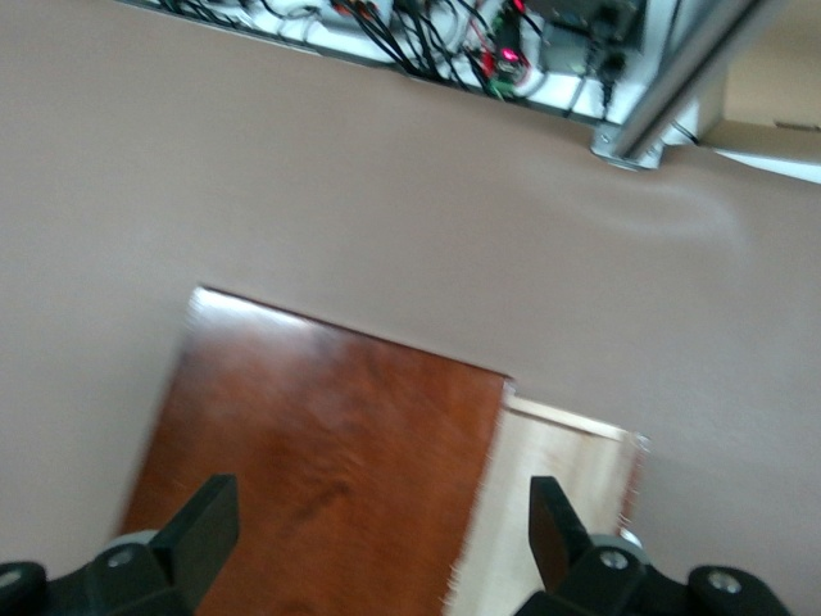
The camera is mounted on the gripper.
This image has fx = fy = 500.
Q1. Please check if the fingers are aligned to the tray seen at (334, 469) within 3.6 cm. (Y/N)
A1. N

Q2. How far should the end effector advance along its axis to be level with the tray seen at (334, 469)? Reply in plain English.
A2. The gripper's remaining advance to be level with the tray seen at (334, 469) is 19.9 cm.

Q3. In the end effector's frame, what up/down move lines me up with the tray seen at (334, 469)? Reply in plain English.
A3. For the arm to point straight at the tray seen at (334, 469), its up/down shift in the tool frame is 7.1 cm down.

